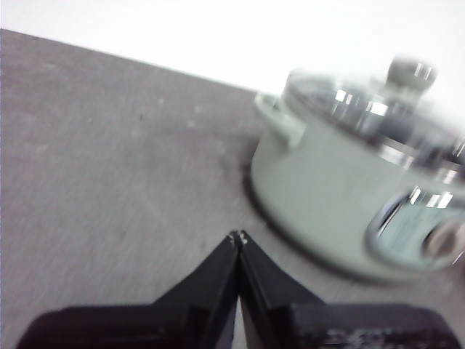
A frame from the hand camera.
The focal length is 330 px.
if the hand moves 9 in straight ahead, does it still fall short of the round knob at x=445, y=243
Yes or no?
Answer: no
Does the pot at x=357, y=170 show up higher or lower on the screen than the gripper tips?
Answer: In the 2D image, the pot at x=357, y=170 appears higher than the gripper tips.
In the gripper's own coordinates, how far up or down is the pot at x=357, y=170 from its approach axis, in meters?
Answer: The up/down move of the end effector in its own frame that lines it up with the pot at x=357, y=170 is 0.022 m down.
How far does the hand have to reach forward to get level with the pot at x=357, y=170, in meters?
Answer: 0.147 m or so.
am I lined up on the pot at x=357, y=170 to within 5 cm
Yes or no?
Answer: no
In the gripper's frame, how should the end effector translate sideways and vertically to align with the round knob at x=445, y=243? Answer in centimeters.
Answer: Move the gripper 17.5 cm right and 8.1 cm down.
